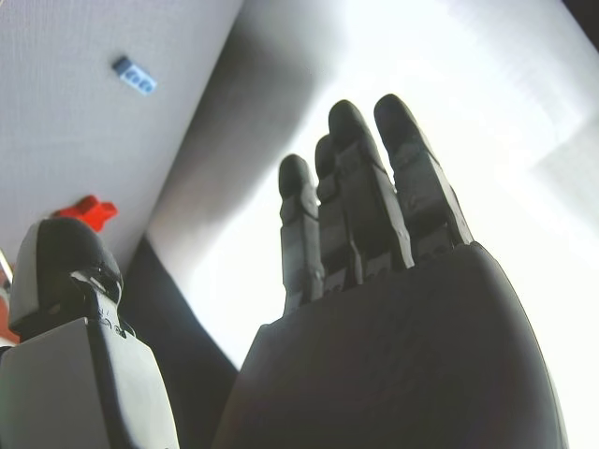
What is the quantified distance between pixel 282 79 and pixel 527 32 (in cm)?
23.5

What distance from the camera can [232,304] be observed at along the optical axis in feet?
1.705

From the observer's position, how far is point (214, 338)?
57.7cm

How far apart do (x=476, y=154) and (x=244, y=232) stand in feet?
1.039

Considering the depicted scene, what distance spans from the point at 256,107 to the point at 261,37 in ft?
0.236

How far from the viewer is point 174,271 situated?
1.807ft

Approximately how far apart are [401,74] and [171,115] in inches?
9.63

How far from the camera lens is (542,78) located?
8.05 inches

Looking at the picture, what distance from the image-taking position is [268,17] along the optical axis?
31.3 centimetres

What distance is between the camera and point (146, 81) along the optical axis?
10.53 inches

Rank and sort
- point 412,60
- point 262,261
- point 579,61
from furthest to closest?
point 262,261
point 412,60
point 579,61

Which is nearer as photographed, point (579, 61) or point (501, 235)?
point (579, 61)

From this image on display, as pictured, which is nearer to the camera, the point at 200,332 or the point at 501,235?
the point at 501,235

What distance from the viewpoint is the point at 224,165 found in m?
0.424

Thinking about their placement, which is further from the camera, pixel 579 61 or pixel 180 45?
pixel 180 45

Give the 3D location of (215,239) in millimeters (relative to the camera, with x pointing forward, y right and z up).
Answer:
(482, -164, -2)

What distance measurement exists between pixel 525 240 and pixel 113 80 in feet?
1.249

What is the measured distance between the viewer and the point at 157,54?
0.882 ft

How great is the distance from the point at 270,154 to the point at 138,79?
160mm

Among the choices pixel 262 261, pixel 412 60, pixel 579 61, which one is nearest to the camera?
pixel 579 61

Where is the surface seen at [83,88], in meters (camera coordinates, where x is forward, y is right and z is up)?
(0.245, -0.191, 0.122)

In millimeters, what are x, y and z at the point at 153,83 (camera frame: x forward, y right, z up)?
(274, -149, 139)

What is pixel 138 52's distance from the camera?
25.4cm
